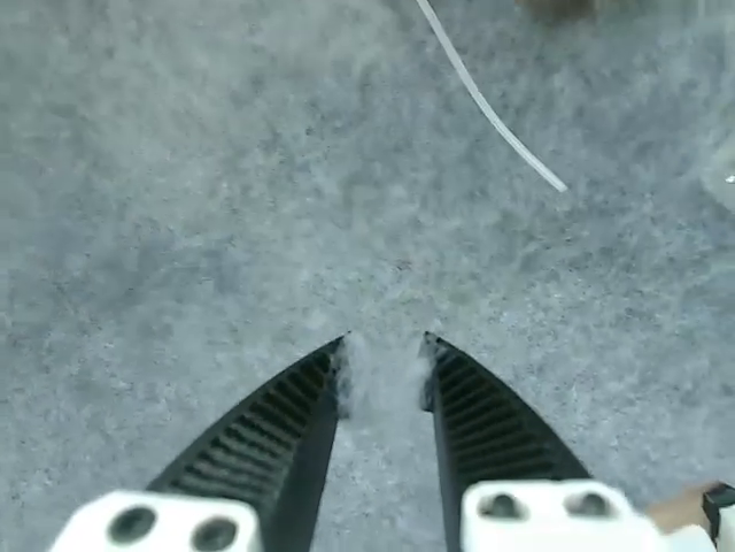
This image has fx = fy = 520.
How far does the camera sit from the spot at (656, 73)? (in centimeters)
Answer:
~18.2cm.
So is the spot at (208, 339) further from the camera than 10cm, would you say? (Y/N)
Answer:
Y.
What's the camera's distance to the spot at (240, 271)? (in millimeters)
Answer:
~232mm.
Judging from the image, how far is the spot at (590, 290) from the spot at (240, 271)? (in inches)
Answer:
~5.8in.
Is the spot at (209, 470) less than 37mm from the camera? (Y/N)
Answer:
N.
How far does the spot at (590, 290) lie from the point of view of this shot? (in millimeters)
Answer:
~204mm.
